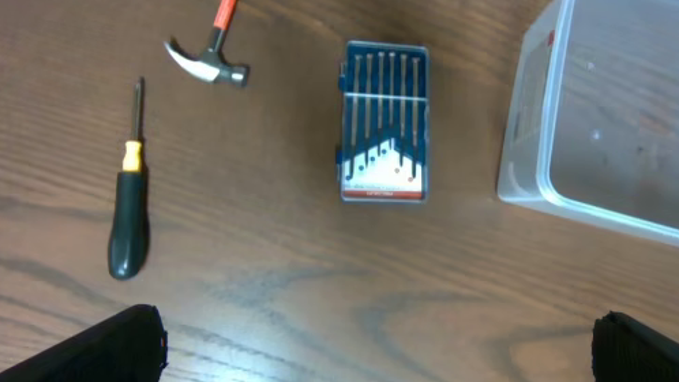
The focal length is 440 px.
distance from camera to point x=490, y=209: 36.5 cm
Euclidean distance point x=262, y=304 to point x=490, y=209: 19.9 cm
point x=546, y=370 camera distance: 35.3 cm
